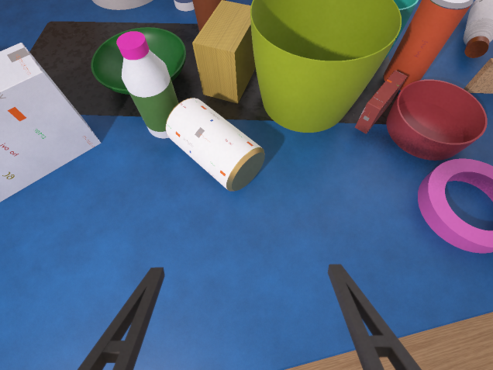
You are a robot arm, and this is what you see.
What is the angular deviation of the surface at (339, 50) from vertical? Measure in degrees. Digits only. 10
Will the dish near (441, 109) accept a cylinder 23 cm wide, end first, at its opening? No.
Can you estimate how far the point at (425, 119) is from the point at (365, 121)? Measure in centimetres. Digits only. 10
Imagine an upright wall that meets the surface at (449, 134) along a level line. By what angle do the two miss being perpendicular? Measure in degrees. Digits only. 0
